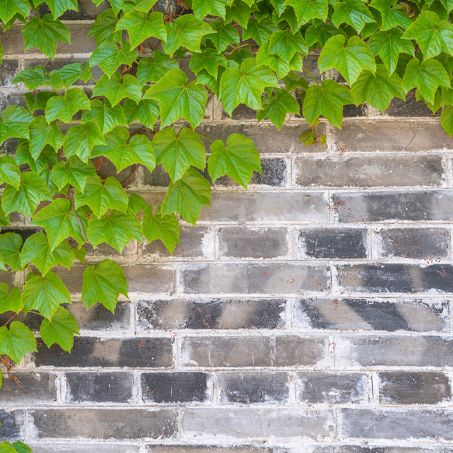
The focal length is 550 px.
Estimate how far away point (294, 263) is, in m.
0.859
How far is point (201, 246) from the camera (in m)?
0.863
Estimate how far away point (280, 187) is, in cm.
85.5
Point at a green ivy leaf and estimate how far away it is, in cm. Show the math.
Position in the image: (179, 98)
Edges: (156, 82), (203, 116)
Span in the image = √((203 − 156)² + (116 − 82)²) = 58 px
Physical span ≈ 8.0 cm
Distance from the camera = focal length × physical span ÷ span in the image = 550 × 8.0 ÷ 58 = 75.9 cm
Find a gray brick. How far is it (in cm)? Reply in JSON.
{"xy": [420, 425], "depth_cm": 85.2}
